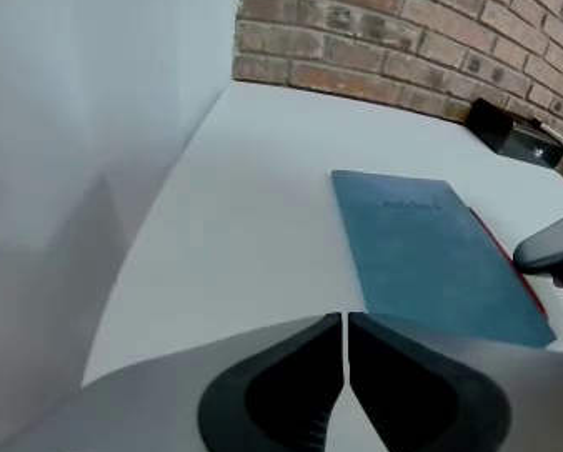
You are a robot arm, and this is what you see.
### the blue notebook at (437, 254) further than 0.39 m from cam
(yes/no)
no

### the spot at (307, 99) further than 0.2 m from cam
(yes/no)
yes

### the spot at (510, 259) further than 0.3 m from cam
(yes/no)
no

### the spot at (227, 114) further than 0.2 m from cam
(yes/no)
yes

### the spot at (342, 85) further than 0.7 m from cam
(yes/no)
no

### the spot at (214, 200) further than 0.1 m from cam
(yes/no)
yes

